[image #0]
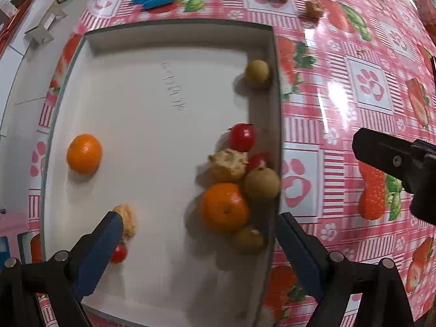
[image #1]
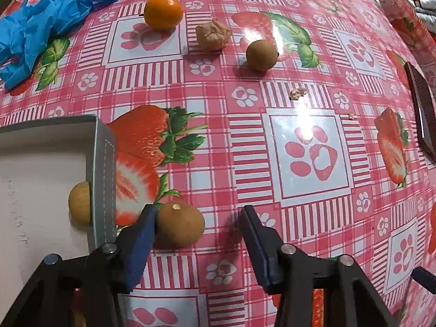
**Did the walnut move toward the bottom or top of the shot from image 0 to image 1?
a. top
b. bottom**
a

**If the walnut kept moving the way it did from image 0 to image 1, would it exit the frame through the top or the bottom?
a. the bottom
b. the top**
b

